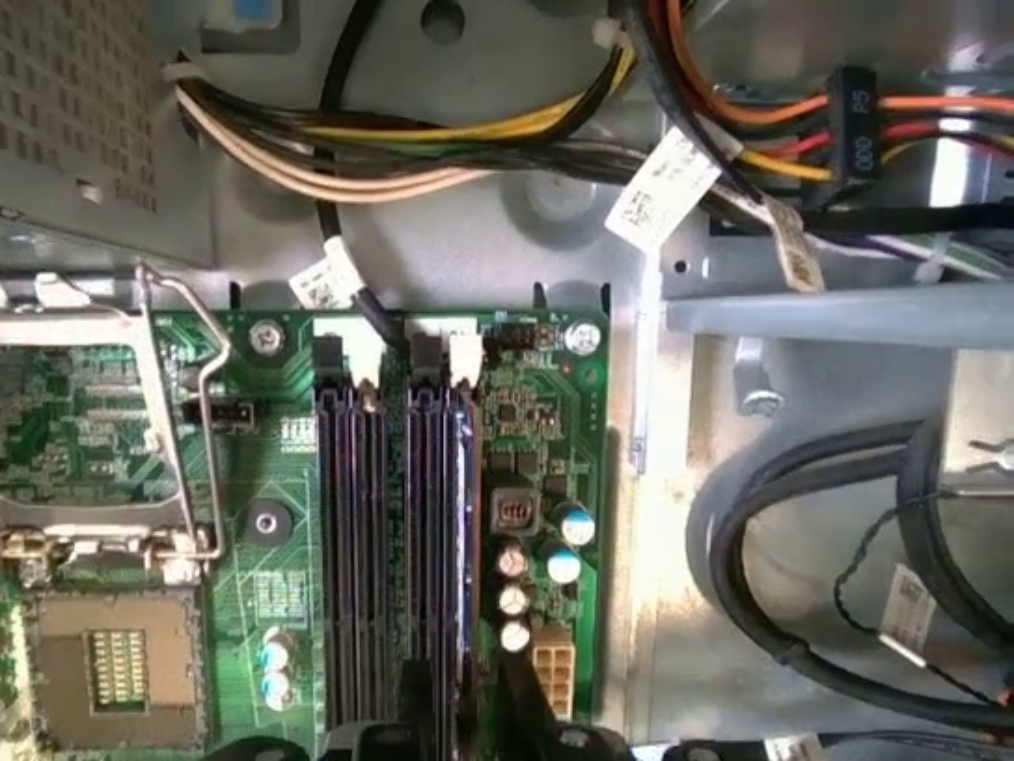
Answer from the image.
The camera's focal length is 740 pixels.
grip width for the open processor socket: 40 mm
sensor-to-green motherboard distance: 175 mm
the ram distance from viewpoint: 163 mm
